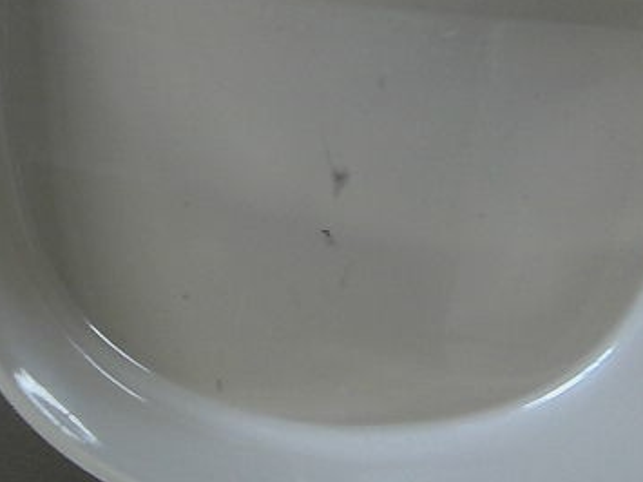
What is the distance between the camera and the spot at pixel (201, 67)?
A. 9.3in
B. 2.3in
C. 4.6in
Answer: A. 9.3in
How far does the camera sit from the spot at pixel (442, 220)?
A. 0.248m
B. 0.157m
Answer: A. 0.248m
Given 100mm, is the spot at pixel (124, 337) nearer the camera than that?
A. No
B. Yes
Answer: A. No
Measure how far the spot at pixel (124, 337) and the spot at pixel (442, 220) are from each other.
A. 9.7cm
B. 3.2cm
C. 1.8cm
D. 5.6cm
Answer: A. 9.7cm
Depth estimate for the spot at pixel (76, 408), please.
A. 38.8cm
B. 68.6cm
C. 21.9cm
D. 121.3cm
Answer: C. 21.9cm
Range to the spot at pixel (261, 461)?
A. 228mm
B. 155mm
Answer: A. 228mm
